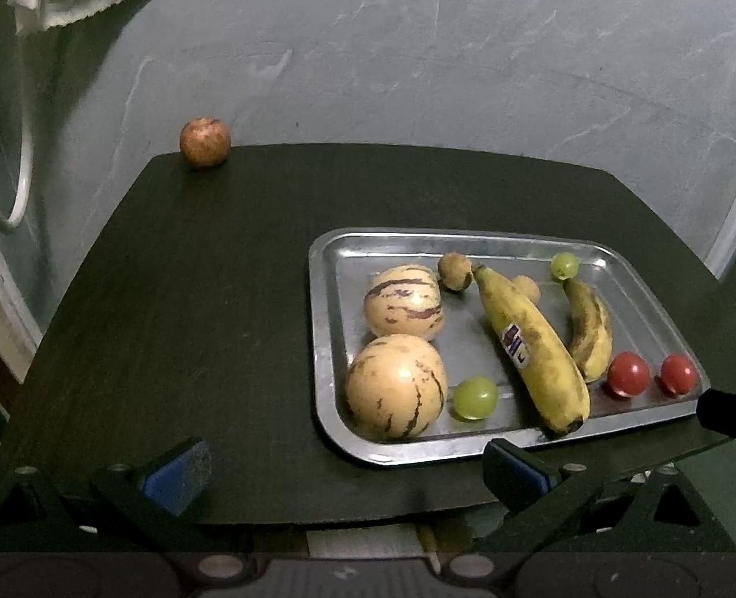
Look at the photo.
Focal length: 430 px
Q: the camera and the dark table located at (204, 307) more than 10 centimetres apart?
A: yes
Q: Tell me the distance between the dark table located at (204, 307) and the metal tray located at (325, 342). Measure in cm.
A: 10.1 centimetres
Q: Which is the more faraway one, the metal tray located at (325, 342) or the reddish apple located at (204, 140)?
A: the reddish apple
